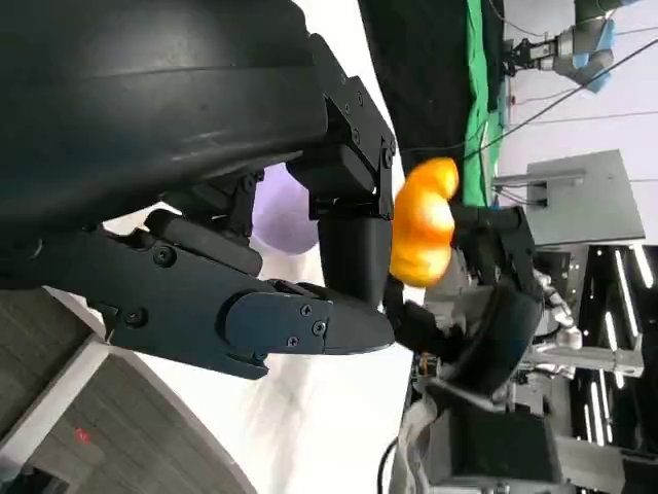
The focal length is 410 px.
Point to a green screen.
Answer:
[480,98]

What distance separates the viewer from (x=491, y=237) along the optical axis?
0.27 metres

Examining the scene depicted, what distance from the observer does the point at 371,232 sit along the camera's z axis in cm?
14.6
